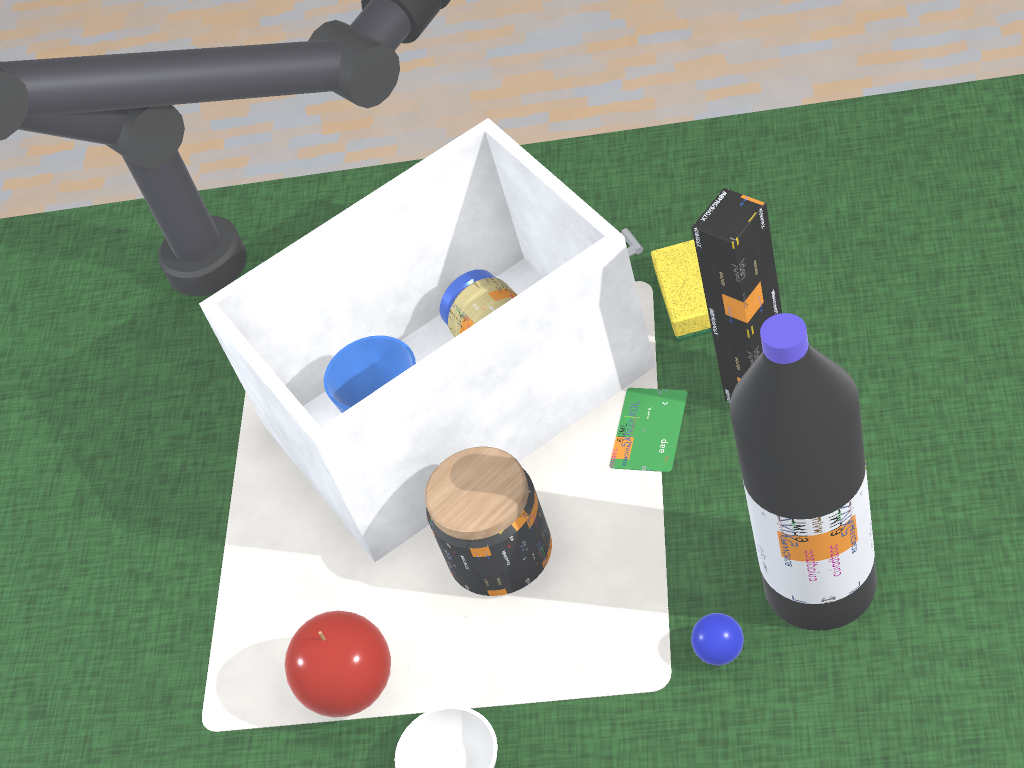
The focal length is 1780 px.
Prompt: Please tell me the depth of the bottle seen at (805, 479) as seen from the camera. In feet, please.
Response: 4.0

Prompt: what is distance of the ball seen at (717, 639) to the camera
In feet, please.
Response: 4.4

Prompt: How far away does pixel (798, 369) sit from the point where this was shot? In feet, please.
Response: 3.8

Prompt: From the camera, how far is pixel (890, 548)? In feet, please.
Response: 4.6

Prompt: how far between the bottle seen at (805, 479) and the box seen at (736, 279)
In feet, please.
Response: 0.7

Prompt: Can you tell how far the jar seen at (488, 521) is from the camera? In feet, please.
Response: 4.5

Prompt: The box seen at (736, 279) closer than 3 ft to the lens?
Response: No

